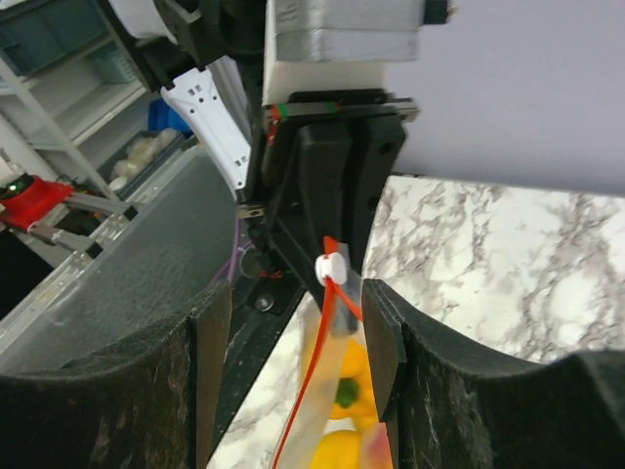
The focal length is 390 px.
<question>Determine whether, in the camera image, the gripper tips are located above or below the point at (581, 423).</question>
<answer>above</answer>
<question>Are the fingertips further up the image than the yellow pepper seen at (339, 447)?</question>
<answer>yes</answer>
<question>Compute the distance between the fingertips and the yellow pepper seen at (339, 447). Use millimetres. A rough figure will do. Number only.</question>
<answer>226</answer>
